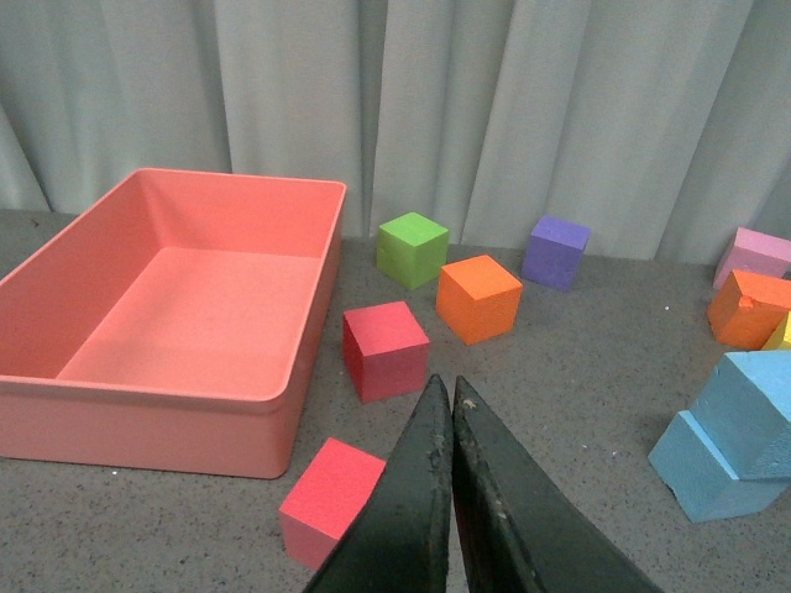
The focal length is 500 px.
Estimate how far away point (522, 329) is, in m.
0.542
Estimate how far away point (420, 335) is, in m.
0.424
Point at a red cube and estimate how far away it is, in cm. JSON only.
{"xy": [330, 498], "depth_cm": 30.0}
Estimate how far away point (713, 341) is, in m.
0.545
